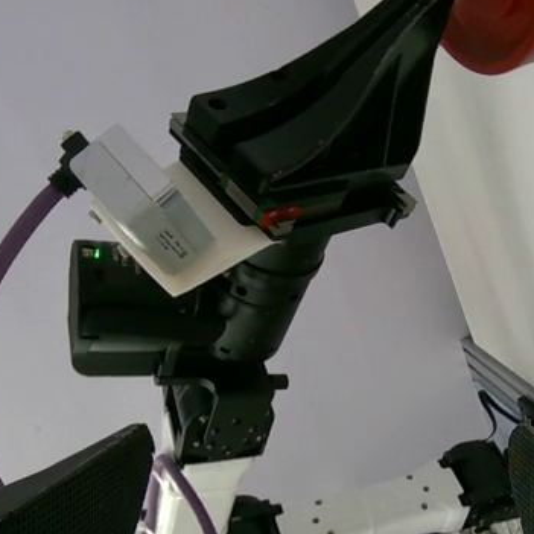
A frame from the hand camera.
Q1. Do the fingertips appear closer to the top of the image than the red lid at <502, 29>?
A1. No.

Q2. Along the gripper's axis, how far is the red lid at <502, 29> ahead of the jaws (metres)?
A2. Something like 0.177 m.

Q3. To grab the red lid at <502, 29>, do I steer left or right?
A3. Right, that's it.

